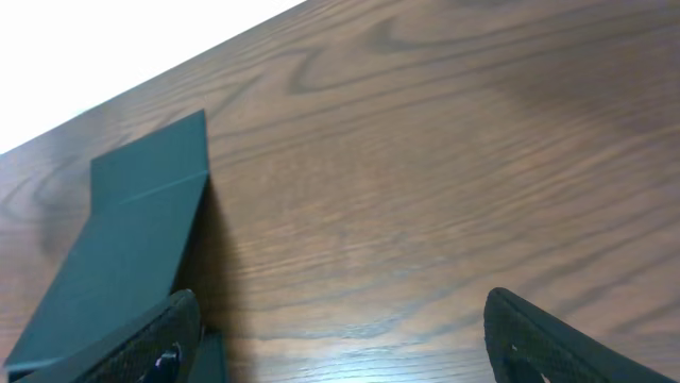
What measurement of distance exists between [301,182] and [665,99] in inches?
10.89

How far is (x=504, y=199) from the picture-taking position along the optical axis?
0.839 feet

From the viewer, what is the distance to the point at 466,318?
0.827ft

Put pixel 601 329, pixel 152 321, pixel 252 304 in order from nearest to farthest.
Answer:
pixel 152 321 < pixel 601 329 < pixel 252 304

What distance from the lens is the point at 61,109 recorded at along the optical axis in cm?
49.3

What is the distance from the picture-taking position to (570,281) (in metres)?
0.231

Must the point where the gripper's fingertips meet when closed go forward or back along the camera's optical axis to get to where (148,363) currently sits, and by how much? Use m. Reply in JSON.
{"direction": "back", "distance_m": 0.019}

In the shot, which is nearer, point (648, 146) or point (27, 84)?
point (648, 146)

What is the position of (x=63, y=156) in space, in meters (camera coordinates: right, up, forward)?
(-0.396, 0.047, 0.494)

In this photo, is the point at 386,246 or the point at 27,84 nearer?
the point at 386,246

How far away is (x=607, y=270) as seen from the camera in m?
0.224

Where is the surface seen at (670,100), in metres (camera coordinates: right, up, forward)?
(0.220, 0.059, 0.226)

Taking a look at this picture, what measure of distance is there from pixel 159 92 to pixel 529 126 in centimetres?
41.6

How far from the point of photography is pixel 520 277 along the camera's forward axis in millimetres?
243

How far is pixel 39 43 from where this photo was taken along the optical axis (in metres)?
0.389

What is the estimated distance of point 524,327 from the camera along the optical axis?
2.83 inches

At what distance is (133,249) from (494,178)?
0.351m

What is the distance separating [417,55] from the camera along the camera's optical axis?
0.995 feet

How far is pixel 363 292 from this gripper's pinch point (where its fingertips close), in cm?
19.9

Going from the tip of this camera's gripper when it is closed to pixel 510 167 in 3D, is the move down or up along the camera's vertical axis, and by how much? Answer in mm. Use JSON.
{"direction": "up", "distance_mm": 51}

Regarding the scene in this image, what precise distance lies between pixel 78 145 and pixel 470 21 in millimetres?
524

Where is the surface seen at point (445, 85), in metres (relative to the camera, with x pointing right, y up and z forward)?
(0.091, 0.087, 0.289)

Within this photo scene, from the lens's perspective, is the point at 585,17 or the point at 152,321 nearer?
the point at 152,321

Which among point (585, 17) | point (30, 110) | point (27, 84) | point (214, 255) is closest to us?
point (585, 17)

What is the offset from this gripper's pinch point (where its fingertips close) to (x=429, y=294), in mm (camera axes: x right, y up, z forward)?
(72, -46, 171)

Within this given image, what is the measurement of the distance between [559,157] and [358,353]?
0.214 m

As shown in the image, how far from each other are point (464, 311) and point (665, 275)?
0.123m
